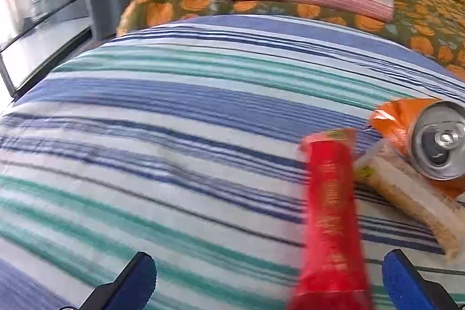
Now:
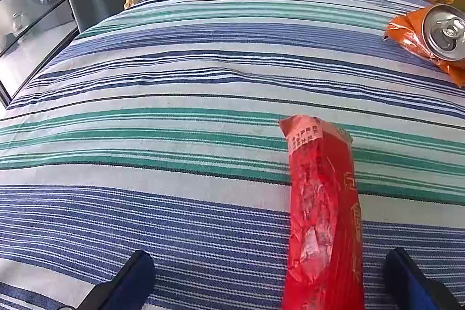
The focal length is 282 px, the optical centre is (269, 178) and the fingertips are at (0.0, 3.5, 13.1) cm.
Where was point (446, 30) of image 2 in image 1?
[441, 136]
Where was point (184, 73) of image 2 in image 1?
[126, 157]
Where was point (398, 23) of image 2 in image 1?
[388, 110]
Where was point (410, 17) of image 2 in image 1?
[403, 106]
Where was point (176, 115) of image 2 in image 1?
[105, 217]
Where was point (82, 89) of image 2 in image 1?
[37, 148]
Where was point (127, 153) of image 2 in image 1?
[56, 250]
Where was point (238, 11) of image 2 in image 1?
[212, 67]
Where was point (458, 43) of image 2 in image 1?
[453, 156]
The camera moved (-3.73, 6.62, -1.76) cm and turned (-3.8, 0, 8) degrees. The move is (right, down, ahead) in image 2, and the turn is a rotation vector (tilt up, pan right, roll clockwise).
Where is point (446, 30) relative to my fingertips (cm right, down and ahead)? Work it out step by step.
Same point in image 1: (441, 136)
Lens distortion: too large to triangulate
Estimated depth: about 16.7 cm
Right of the camera: about 14.0 cm
Down from the camera: about -11.7 cm
From the fingertips = (right, down, depth) - fingertips = (14.0, -11.7, 16.7) - (0.0, 3.5, 13.1) = (14.0, -15.2, 3.6) cm
Between the fingers? no
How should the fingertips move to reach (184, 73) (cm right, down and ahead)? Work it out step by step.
Same point in image 1: (126, 157)
Lens distortion: too large to triangulate
Estimated depth: about 19.3 cm
Right of the camera: about -6.4 cm
Down from the camera: about -7.8 cm
From the fingertips = (right, down, depth) - fingertips = (-6.4, -7.8, 19.3) - (0.0, 3.5, 13.1) = (-6.4, -11.3, 6.2) cm
Between the fingers? no
